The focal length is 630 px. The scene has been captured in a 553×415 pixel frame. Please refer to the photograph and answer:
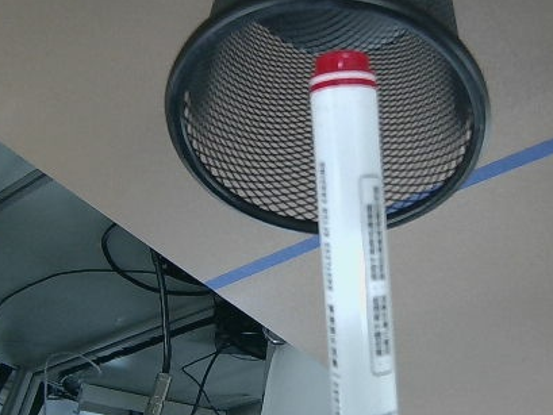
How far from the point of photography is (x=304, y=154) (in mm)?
225

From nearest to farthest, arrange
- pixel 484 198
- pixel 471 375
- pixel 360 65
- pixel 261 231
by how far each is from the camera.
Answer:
pixel 360 65 < pixel 484 198 < pixel 261 231 < pixel 471 375

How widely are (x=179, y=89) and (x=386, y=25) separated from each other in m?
0.07

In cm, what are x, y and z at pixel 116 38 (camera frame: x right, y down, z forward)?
(-7.3, -7.8, 29.8)

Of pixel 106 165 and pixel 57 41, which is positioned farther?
pixel 106 165

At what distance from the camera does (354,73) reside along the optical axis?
0.403 feet

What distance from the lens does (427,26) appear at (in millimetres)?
155

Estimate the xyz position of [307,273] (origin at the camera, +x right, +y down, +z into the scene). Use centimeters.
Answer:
(2.1, 4.5, 42.0)

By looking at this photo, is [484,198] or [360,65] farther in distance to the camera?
[484,198]

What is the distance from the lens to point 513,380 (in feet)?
1.71

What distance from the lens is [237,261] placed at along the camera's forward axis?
41.8 cm

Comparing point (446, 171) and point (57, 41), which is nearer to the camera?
point (446, 171)

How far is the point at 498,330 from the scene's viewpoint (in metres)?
0.46

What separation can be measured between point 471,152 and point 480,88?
27 millimetres

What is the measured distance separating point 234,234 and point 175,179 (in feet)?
0.18

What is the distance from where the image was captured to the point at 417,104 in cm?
20.8

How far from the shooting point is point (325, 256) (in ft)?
0.42

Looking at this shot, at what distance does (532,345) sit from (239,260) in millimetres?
241

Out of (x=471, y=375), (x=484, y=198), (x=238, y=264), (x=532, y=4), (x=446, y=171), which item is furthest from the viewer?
(x=471, y=375)

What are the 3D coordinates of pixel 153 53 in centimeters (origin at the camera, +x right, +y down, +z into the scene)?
(-5.8, -7.3, 30.2)

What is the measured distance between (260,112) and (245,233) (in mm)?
181

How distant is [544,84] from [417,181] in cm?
12.6

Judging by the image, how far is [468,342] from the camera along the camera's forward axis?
47.8 centimetres
